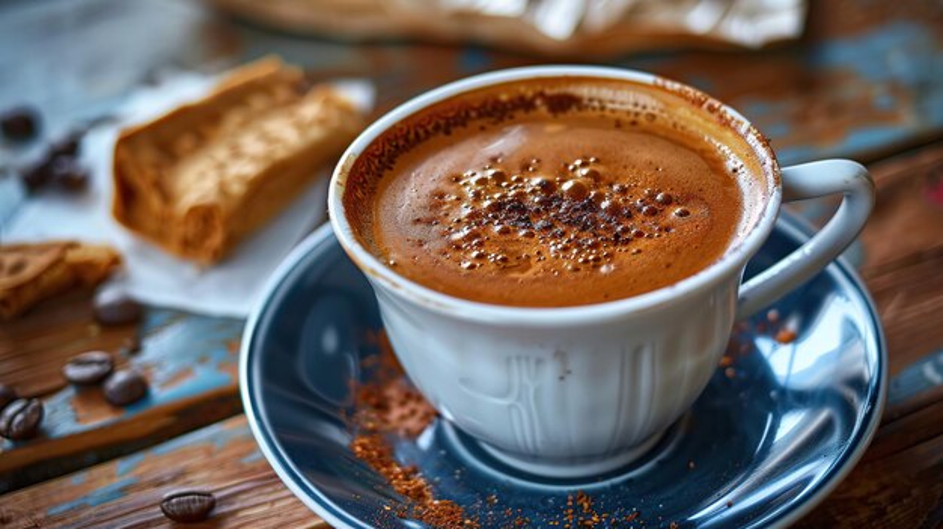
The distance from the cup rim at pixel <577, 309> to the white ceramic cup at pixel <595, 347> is 11 mm.
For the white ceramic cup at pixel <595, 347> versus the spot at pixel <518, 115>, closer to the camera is the white ceramic cup at pixel <595, 347>.
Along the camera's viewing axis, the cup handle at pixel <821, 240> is 283 mm out.
